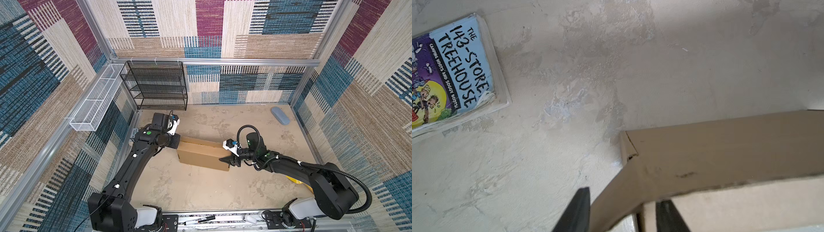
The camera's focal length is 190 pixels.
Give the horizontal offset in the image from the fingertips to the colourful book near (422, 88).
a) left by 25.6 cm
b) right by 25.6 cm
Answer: a
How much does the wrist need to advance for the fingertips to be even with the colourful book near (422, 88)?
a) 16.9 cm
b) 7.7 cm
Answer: a
